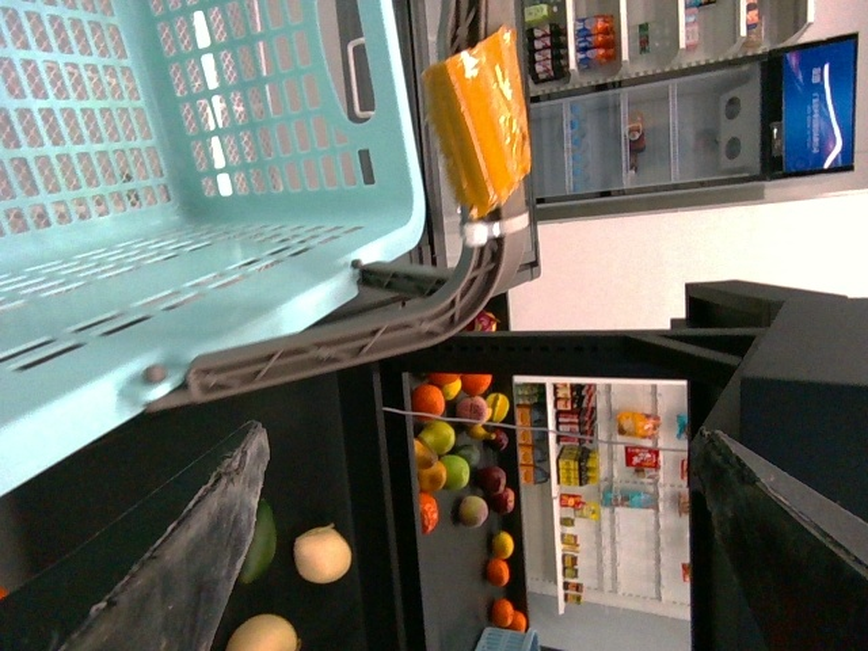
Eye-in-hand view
Seen from the camera, the teal basket located at (205, 204) lies at a depth of 40.5 cm.
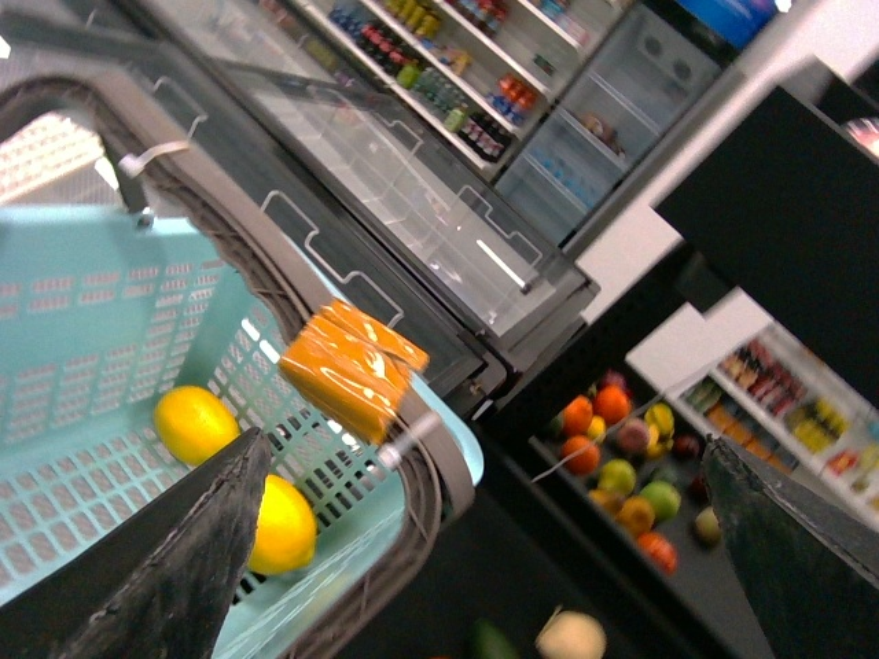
Seen from the camera, the teal basket located at (83, 342) lies at a depth of 38.3 cm.
